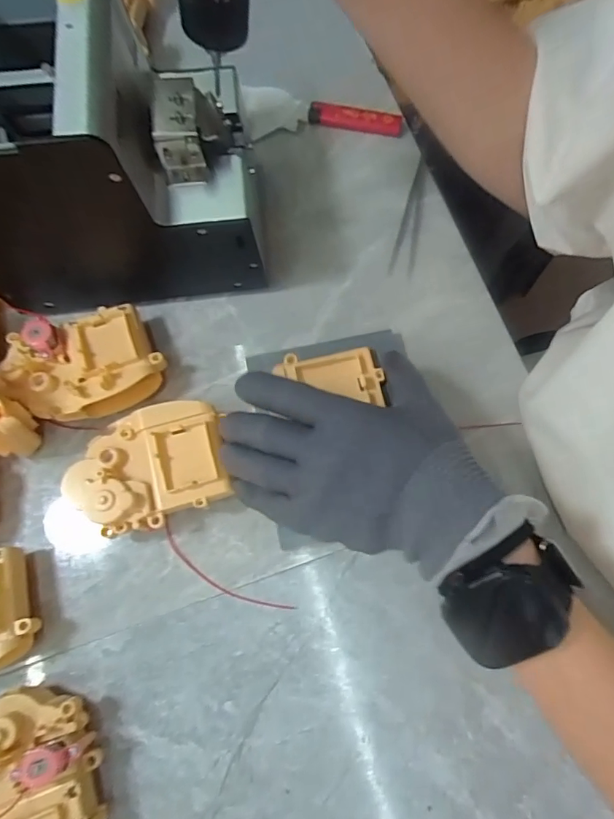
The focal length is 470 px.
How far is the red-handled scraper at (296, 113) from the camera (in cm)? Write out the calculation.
Opposite edges: (242, 113), (399, 114)
Real span ≈ 13.5 cm
Span in the image = √((399 - 242)² + (114 - 113)²) = 157 px
Distance from the camera = focal length · real span / span in the image = 470 · 13.5 / 157 = 40.4 cm
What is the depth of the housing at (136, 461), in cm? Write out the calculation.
Opposite edges: (62, 495), (219, 420)
Real span ≈ 11.3 cm
Span in the image = √((219 - 62)² + (495 - 420)²) = 174 px
Distance from the camera = focal length · real span / span in the image = 470 · 11.3 / 174 = 30.5 cm
